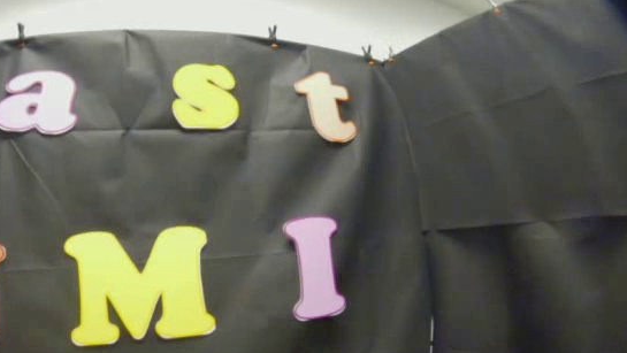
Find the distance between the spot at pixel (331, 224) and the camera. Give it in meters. Somewhere near 1.032 m.
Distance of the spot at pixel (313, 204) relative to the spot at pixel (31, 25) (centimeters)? I'd say 109.0 cm.
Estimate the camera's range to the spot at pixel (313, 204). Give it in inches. The camera is 40.6 in from the spot at pixel (313, 204).
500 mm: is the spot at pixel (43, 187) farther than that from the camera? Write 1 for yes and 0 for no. 1
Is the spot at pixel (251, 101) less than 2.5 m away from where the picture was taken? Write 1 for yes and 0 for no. 1
